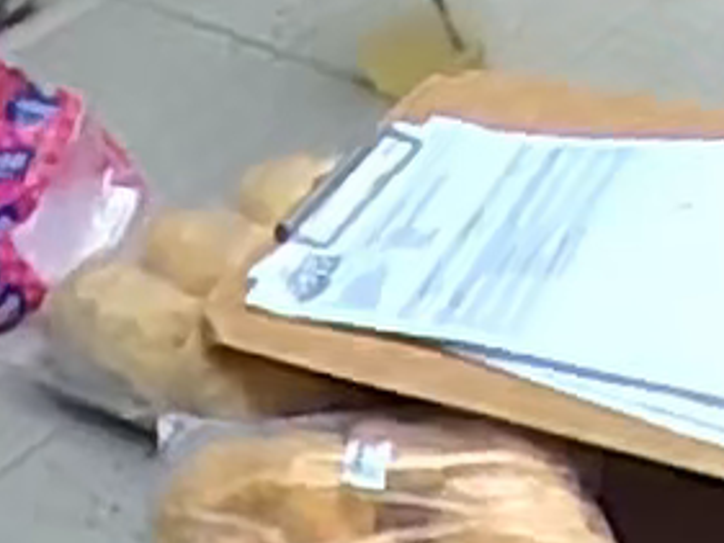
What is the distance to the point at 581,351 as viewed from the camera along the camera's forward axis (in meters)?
0.69

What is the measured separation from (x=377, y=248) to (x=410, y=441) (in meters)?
0.12

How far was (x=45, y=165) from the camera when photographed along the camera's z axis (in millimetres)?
818

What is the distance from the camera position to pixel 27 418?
780 millimetres

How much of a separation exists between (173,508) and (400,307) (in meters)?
0.12

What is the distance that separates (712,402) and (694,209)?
10.4 centimetres

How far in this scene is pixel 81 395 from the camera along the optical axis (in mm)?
769

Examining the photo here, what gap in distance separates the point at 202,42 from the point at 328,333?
0.36 metres

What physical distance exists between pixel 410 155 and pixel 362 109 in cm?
18.3

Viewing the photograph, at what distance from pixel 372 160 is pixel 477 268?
0.11 meters

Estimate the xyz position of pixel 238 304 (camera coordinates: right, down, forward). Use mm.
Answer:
(-47, 13, 721)

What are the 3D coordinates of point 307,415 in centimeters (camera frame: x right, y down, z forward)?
(-2.0, 5.3, 69.9)

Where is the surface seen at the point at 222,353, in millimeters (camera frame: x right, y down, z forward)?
(-53, 31, 715)

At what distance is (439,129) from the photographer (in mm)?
835

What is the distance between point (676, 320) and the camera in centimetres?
70.1

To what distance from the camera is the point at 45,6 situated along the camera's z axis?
1.07m

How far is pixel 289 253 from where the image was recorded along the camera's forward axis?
2.492ft

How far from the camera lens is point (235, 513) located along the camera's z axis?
649 millimetres
